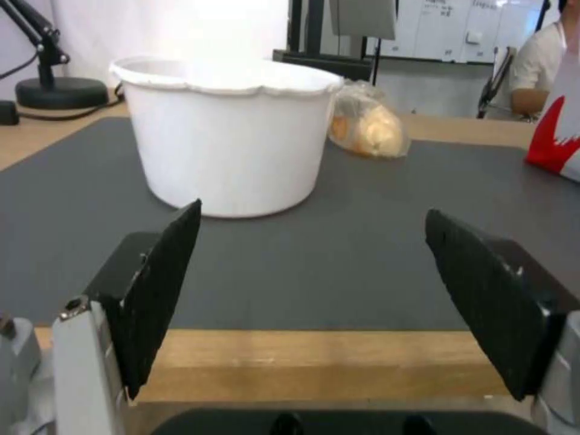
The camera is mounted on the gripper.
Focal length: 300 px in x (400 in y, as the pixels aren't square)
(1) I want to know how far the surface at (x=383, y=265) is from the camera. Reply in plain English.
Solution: Roughly 0.238 metres from the viewpoint.
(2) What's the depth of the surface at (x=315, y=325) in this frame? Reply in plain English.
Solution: 0.185 metres from the camera.
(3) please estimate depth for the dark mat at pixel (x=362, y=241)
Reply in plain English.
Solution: About 0.262 metres.
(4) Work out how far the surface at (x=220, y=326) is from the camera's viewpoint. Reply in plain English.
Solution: Looks like 0.177 metres.
